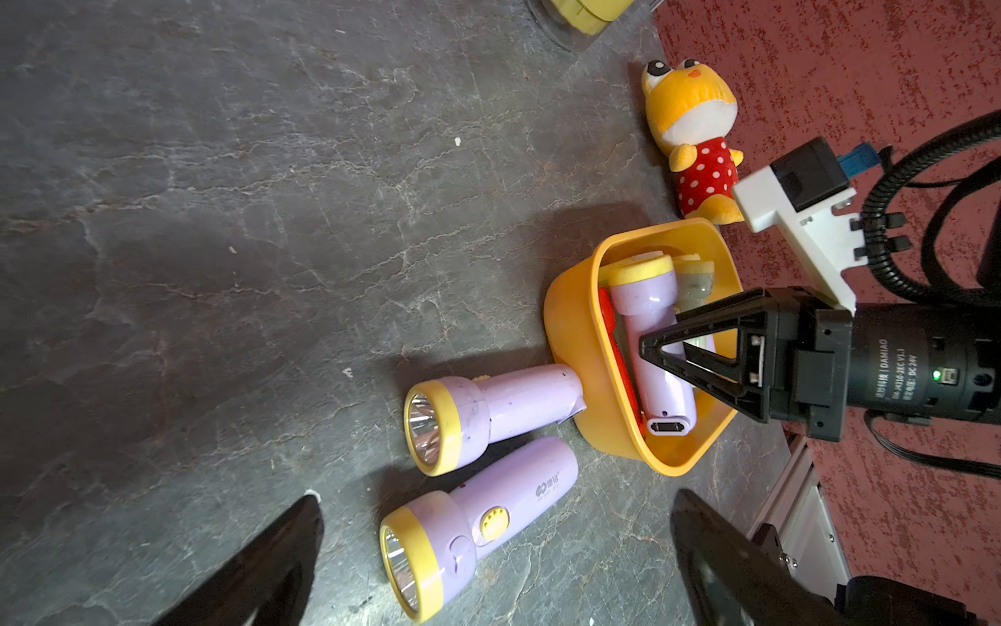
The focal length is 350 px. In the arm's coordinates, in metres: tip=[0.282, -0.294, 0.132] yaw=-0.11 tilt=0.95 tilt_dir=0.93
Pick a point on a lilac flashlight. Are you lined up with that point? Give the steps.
Lilac flashlight: at (443, 531)
Spot straight below the gripper: (367, 470)
Gap right in the picture ≈ 0.024 m
Gap up in the picture ≈ -0.022 m
Picture right, in the arm's axes = (cos(yaw), sin(yaw)) = (cos(-0.11), sin(-0.11)) = (0.994, -0.110)
Picture up, in the arm's axes = (-sin(yaw), cos(yaw)) = (0.110, 0.994)
Move = gap right * picture right + gap up * picture up = 0.024 * (0.994, -0.110) + (-0.022) * (0.110, 0.994) = (0.021, -0.025) m
New position = tip + move = (0.282, -0.294) + (0.021, -0.025) = (0.303, -0.319) m
Distance to move = sqrt(0.021^2 + (-0.025)^2) = 0.033 m
Lined up (within 0.02 m)? 0.033 >= 0.02, so no
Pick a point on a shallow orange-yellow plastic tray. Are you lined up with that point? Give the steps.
Shallow orange-yellow plastic tray: at (575, 329)
Spot straight below the gripper: (367, 470)
Gap right in the picture ≈ 0.122 m
Gap up in the picture ≈ 0.082 m
Picture right, in the arm's axes = (cos(yaw), sin(yaw)) = (cos(-0.11), sin(-0.11)) = (0.994, -0.110)
Picture up, in the arm's axes = (-sin(yaw), cos(yaw)) = (0.110, 0.994)
Move = gap right * picture right + gap up * picture up = 0.122 * (0.994, -0.110) + 0.082 * (0.110, 0.994) = (0.130, 0.068) m
New position = tip + move = (0.282, -0.294) + (0.130, 0.068) = (0.412, -0.226) m
Distance to move = sqrt(0.130^2 + 0.068^2) = 0.147 m
Lined up (within 0.02 m)? 0.147 >= 0.02, so no
